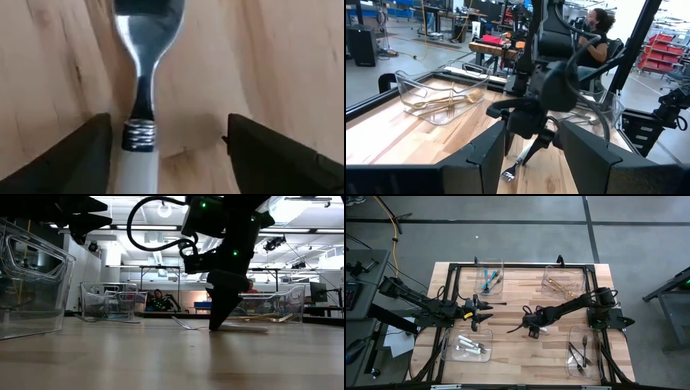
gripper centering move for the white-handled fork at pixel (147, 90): Left: 1 cm; up: 1 cm
